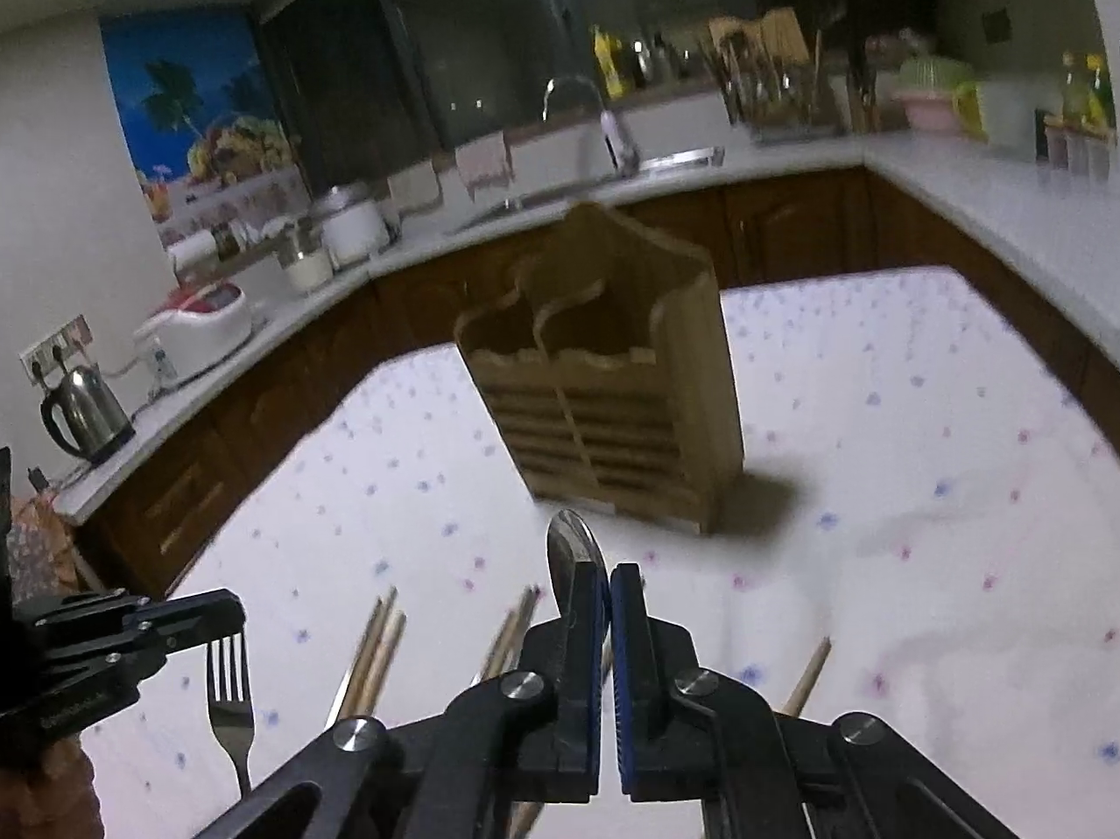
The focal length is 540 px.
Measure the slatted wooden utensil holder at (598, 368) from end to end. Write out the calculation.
Actual size ≈ 18.4 cm
Endpoints: (569, 213), (621, 511)
Apparent size = √((621 - 569)² + (511 - 213)²) = 303 px
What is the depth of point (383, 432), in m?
0.56
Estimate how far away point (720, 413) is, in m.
0.30
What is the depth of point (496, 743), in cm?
6.5
